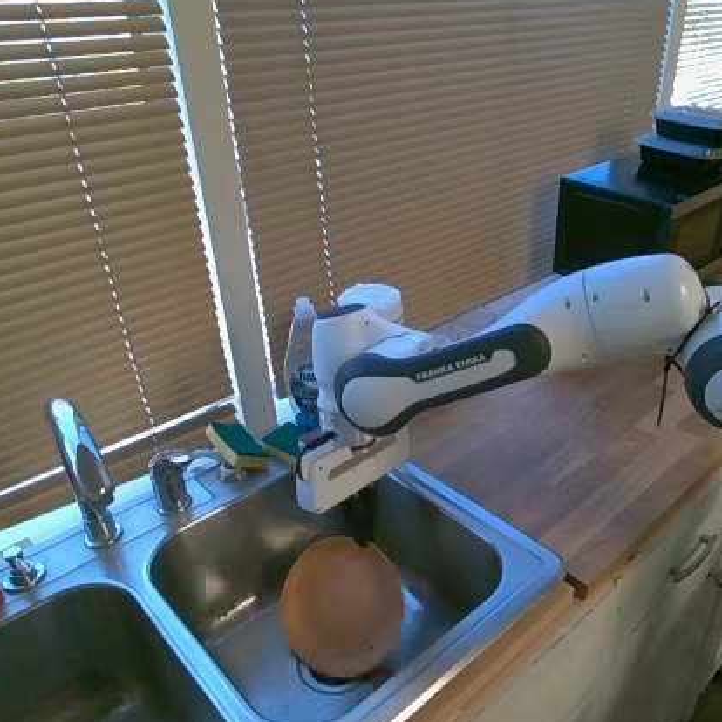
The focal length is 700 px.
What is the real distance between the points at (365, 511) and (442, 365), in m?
0.33
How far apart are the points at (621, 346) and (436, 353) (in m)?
0.20
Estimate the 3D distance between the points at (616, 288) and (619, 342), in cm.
5.9
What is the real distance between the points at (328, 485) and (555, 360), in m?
0.35
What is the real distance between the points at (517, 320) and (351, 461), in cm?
32.9
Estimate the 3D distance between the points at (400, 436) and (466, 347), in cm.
30.2
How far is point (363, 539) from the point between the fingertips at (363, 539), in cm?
1.7
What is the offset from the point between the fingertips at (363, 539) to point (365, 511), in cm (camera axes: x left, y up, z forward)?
-0.4, 4.5, -1.9
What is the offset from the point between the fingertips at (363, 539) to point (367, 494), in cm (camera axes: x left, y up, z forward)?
-0.7, 7.1, -2.6
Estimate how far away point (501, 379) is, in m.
0.76
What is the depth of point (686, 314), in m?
0.73
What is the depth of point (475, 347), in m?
0.76
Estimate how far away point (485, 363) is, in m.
0.76
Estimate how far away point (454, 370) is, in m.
0.77
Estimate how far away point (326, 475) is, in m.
0.92
